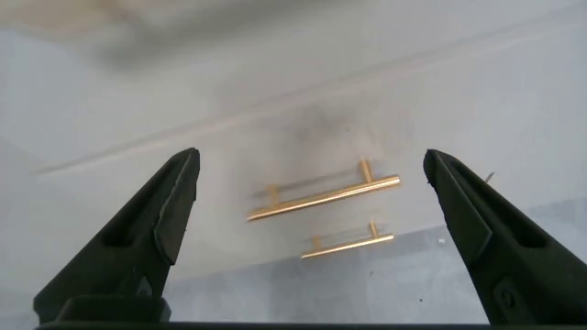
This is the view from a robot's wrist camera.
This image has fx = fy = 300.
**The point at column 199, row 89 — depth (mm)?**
176mm.

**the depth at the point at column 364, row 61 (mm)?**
175mm.

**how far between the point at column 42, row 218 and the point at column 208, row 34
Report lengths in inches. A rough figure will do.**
10in.

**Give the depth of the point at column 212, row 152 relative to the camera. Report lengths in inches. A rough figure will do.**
9in.

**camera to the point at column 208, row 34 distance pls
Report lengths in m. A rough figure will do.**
0.15m.

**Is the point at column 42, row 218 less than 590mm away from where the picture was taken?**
Yes.

